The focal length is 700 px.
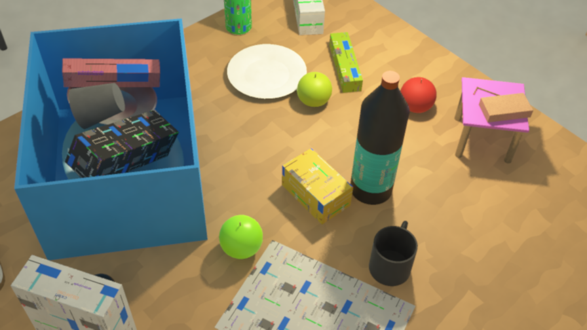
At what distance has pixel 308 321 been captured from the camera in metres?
1.239

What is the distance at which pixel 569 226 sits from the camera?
1.385m

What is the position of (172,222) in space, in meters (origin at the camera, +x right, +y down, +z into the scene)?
(-0.223, 0.107, 1.283)

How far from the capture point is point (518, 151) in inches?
59.37

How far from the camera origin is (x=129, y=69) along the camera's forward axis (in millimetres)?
1390

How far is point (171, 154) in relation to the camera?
4.720 ft

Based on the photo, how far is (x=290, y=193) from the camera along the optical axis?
141.9cm

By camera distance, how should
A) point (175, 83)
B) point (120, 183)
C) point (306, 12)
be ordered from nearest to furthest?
point (120, 183) → point (175, 83) → point (306, 12)

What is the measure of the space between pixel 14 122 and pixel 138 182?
509 mm

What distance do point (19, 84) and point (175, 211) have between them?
1.631m

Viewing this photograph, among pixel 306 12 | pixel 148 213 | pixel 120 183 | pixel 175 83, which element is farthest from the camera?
pixel 306 12

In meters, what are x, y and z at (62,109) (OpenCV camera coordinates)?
(-0.515, -0.123, 1.552)

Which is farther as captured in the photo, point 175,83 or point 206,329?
point 175,83

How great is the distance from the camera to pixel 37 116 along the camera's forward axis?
133.0cm

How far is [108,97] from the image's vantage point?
1267 mm

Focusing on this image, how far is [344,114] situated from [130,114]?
1.552 feet

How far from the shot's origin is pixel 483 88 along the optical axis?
1470mm

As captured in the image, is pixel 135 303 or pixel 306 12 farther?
pixel 306 12

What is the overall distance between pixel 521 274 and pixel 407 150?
356mm

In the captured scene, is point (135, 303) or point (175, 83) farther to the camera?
point (175, 83)

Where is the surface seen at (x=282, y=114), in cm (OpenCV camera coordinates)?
(-2.4, -11.4, 156.3)

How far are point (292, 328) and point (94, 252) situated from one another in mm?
402

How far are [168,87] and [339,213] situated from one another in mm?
488
